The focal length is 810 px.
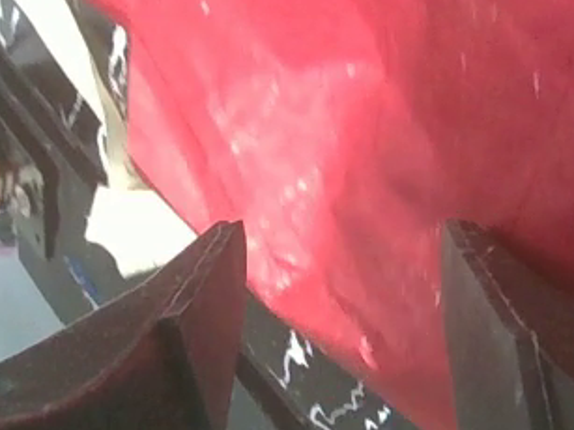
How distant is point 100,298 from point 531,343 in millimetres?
379

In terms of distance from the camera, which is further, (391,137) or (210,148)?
(210,148)

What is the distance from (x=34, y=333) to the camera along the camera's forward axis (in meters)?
0.571

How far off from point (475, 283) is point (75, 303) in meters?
0.398

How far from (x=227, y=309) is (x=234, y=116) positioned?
0.077m

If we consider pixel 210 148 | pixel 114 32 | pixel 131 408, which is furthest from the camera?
pixel 114 32

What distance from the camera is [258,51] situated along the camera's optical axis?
18.3 centimetres

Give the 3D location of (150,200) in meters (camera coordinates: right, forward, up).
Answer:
(-0.050, 0.310, 0.006)

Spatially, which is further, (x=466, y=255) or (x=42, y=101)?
(x=42, y=101)

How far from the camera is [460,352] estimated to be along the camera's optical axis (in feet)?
0.362

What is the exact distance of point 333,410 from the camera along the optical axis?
0.280 metres

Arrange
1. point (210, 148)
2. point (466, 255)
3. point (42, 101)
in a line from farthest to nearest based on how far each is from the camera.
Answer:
point (42, 101), point (210, 148), point (466, 255)

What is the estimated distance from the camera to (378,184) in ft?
0.540

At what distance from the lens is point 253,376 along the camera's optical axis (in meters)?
0.335

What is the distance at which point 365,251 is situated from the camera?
6.78 inches

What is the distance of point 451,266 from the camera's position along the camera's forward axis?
0.124m

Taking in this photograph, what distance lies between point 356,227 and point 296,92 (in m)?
0.032

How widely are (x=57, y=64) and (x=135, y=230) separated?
0.361 feet

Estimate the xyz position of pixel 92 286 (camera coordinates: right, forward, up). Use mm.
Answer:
(-102, 447, -37)

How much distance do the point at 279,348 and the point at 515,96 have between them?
180 mm

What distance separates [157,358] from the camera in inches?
3.44

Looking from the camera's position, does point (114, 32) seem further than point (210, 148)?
Yes

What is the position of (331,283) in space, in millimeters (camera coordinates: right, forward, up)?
(10, 181, -15)
